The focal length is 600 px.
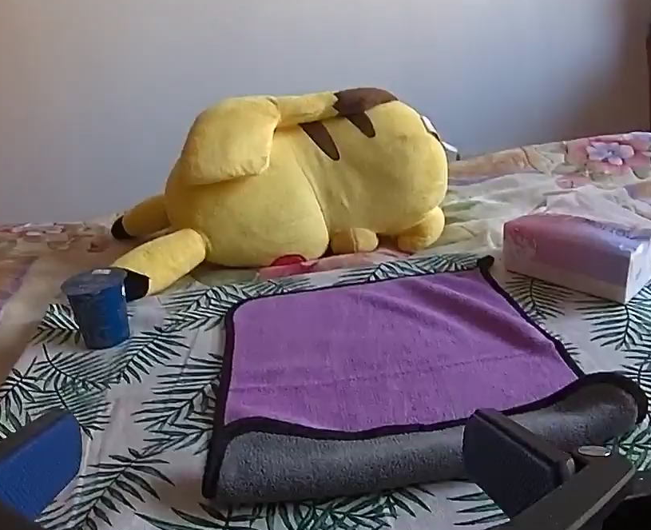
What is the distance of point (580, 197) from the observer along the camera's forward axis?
88.2 cm

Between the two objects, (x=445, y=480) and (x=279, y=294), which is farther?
(x=279, y=294)

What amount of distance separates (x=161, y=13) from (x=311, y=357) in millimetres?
1442

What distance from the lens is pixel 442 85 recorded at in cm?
175.2

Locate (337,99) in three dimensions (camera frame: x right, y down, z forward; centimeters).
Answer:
(1.8, -22.1, 77.6)

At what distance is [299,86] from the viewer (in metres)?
1.720

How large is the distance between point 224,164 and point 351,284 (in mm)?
215

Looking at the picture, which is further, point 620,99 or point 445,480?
point 620,99

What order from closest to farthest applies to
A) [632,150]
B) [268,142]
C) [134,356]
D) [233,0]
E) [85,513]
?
[85,513], [134,356], [268,142], [632,150], [233,0]

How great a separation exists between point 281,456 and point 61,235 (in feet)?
2.488

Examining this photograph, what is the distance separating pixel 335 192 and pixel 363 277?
6.17 inches

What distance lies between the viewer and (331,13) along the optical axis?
5.403 ft

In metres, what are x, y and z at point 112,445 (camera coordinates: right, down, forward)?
(-0.158, 0.135, 0.409)

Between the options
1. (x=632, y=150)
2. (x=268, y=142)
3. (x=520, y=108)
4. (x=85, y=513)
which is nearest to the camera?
(x=85, y=513)

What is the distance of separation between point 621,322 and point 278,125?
48.6 centimetres

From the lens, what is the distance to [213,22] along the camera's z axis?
1625mm

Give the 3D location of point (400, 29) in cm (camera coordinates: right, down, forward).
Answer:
(23.4, -70.3, 168.2)

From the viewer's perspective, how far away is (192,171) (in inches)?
27.66

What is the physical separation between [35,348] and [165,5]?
1.353m

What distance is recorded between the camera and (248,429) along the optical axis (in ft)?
1.179

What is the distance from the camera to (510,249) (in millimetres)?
628

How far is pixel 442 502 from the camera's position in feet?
1.089
